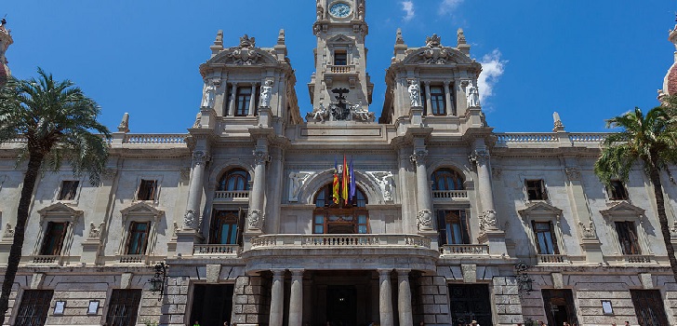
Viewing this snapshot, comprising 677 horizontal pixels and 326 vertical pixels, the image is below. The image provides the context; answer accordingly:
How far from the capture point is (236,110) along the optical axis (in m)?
32.4

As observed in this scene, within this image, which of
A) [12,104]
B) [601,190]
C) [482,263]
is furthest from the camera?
[601,190]

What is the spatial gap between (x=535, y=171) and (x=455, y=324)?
12809 mm

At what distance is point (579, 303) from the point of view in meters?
26.1

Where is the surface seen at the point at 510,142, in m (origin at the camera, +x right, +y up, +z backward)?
(12.77, 1.56, -31.67)

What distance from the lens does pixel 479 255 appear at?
83.8ft

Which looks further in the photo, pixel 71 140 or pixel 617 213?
pixel 617 213

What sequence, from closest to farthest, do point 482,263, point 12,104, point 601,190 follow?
point 12,104 < point 482,263 < point 601,190

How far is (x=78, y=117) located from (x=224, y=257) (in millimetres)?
10899

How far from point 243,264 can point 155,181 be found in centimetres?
1021

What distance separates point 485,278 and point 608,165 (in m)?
9.45

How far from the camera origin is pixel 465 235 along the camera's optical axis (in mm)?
27844

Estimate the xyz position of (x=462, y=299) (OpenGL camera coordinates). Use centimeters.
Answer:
(738, -810, -2530)

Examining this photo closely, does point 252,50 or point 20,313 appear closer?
point 20,313

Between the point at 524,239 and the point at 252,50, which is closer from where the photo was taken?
the point at 524,239

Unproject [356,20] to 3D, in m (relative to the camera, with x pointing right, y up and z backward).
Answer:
(1.69, 13.33, -39.72)

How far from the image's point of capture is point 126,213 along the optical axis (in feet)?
95.2

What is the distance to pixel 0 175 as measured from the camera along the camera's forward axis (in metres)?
30.7

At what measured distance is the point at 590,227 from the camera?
2798 centimetres

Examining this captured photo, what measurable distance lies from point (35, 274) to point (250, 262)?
14533mm

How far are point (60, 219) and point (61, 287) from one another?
4851 millimetres

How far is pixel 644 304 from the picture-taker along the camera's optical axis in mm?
26406

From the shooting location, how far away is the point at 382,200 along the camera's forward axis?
94.5 feet
